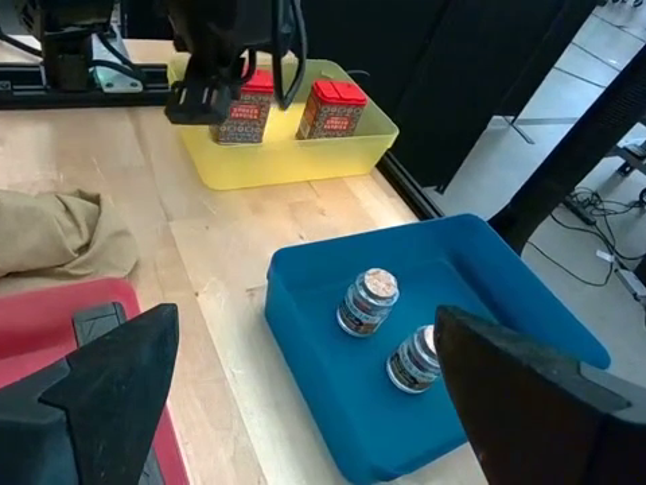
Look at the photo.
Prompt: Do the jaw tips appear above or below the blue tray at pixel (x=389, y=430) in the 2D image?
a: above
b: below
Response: a: above

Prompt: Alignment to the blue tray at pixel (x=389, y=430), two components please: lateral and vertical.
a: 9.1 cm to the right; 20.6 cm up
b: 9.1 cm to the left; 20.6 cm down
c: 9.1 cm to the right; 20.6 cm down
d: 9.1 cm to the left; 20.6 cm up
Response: c: 9.1 cm to the right; 20.6 cm down

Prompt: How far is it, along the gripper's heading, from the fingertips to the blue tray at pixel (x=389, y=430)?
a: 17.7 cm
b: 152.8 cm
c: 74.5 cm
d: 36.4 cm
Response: a: 17.7 cm

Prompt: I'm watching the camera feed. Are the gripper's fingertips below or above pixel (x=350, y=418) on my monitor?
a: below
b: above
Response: b: above

